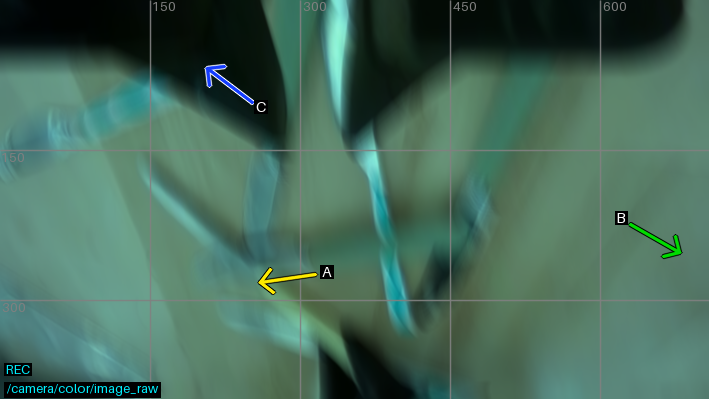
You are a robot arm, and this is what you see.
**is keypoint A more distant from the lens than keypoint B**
Yes

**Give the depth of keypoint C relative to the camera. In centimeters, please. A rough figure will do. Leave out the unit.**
6

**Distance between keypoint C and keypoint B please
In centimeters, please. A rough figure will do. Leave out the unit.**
23

